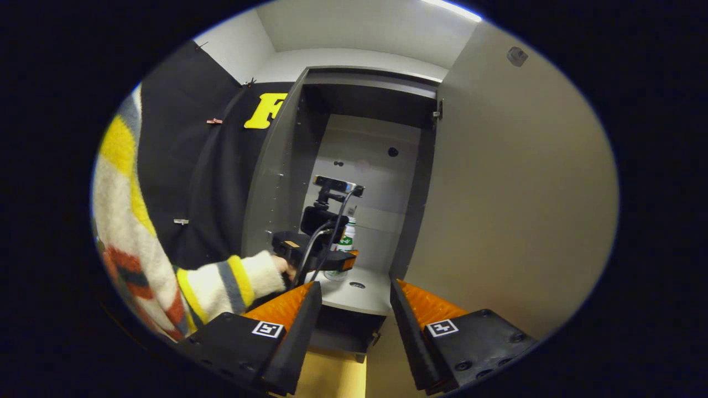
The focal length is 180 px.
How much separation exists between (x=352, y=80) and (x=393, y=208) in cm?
44.1

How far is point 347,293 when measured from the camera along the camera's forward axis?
0.37m

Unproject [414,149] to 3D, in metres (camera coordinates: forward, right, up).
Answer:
(0.576, 0.208, 0.215)

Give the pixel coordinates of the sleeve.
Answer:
(221,281)

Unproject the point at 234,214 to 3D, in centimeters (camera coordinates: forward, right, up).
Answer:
(74.2, -60.4, -6.5)

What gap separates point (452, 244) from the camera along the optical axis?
187 millimetres

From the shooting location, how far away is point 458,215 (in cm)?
19.2

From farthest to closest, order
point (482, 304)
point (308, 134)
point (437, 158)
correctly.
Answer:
point (308, 134) > point (437, 158) > point (482, 304)

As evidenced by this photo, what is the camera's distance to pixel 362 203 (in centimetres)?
56.6

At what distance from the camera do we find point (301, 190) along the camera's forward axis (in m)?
0.54

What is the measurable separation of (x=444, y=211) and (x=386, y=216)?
0.32 m

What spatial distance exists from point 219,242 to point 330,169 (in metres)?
0.75

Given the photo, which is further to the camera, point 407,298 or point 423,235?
point 423,235

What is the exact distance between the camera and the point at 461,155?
0.677 ft

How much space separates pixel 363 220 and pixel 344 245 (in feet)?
0.55

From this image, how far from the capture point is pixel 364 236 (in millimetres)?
555

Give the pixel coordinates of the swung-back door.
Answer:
[514, 194]

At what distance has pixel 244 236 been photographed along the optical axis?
304 millimetres
